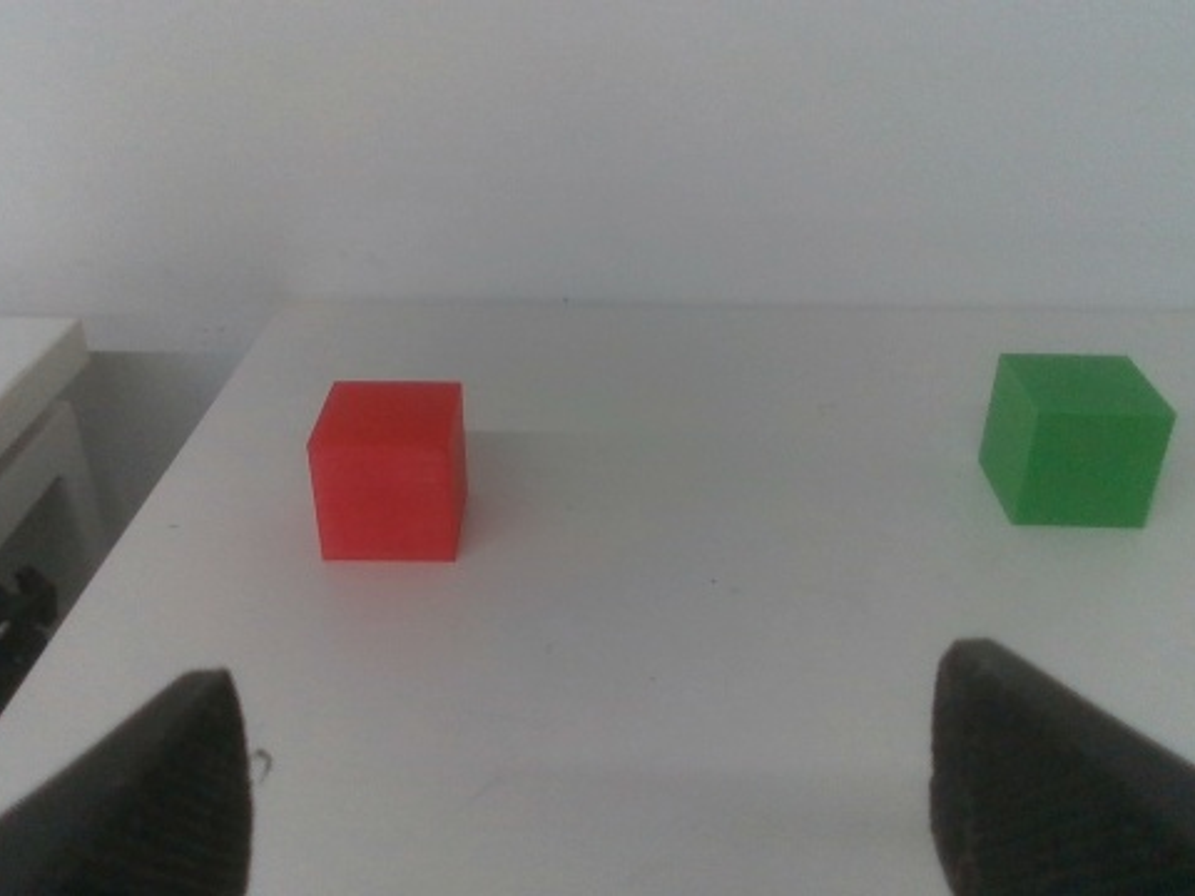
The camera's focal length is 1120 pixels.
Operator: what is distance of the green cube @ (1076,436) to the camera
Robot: 420 millimeters
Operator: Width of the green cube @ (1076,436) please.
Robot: 70 millimeters
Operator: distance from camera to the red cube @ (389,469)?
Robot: 402 millimeters
